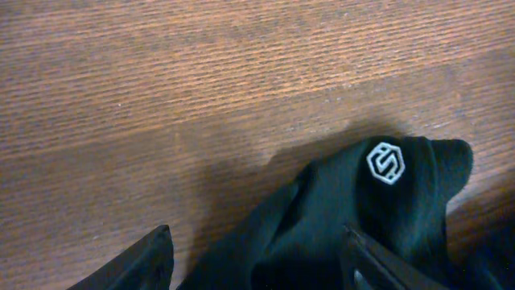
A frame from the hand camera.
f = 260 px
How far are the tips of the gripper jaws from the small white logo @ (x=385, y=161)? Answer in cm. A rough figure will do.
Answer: 7 centimetres
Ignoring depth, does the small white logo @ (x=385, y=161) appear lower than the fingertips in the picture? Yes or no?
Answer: No
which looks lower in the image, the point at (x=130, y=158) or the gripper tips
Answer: The gripper tips
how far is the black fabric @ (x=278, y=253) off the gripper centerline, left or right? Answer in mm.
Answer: 10 millimetres to the right
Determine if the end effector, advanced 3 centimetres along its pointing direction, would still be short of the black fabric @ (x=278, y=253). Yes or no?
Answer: No
